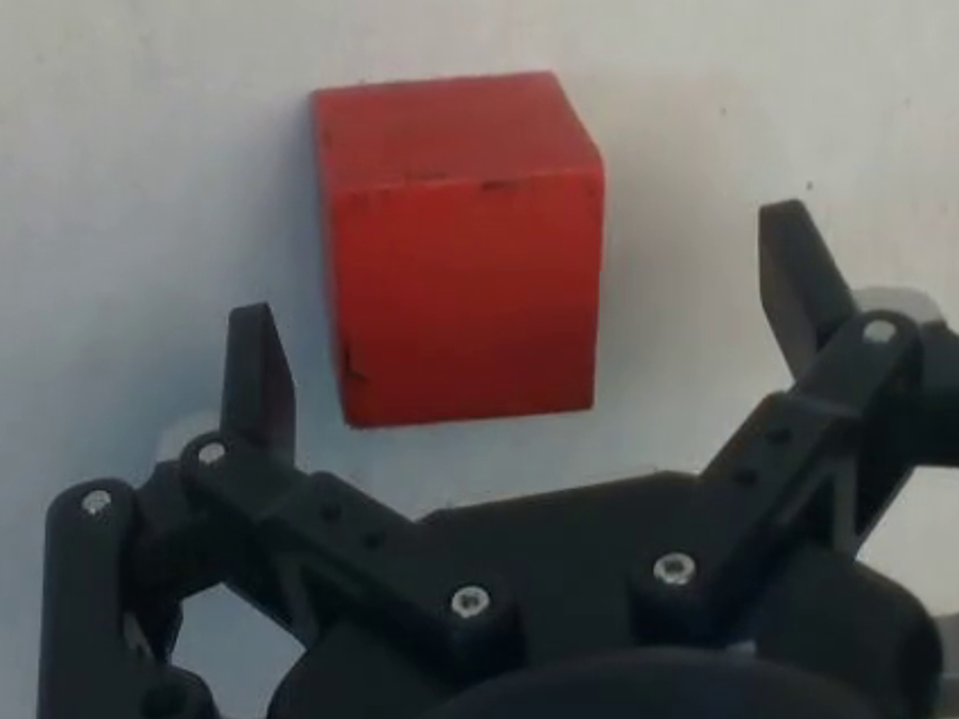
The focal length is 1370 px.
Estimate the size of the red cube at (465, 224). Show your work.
Physical size ≈ 6.6 cm
Opposite edges: (453, 81), (481, 416)
Apparent size = √((481 - 453)² + (416 - 81)²) = 336 px
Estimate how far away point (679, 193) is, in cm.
29.2
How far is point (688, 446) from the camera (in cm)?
33.0
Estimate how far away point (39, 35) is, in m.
0.262
